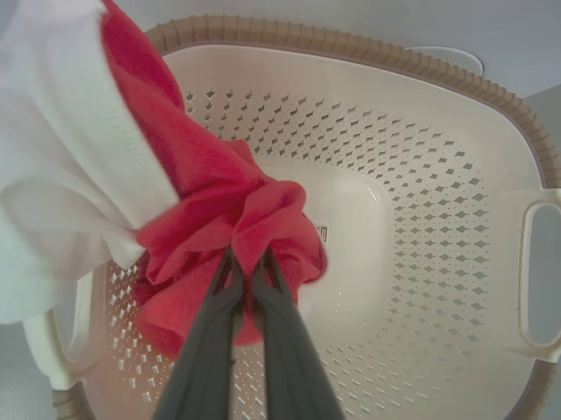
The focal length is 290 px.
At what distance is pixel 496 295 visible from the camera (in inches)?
7.60

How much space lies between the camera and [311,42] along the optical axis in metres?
0.147

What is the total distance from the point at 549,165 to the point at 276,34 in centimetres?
16.6

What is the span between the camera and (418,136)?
20.7cm

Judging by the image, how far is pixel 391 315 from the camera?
0.246 meters

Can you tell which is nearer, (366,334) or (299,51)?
(299,51)

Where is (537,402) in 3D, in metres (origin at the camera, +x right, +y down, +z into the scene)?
(0.140, 0.105, 0.163)

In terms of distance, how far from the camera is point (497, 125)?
17.3 cm

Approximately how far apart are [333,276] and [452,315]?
96mm

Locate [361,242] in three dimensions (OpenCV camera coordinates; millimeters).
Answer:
(73, 30, 271)

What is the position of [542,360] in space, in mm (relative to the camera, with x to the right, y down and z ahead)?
(147, 85, 170)

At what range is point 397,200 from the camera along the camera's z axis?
0.252 m

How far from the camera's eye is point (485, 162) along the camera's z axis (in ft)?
0.633

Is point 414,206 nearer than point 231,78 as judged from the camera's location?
No

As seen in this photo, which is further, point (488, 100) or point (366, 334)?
point (366, 334)

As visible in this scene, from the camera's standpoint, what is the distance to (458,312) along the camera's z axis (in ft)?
0.692

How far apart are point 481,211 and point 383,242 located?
0.261 ft

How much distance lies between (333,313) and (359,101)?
0.184 metres

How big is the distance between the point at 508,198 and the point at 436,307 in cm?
9.0

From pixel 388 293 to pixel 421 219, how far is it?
0.068 meters

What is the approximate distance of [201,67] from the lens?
5.79 inches
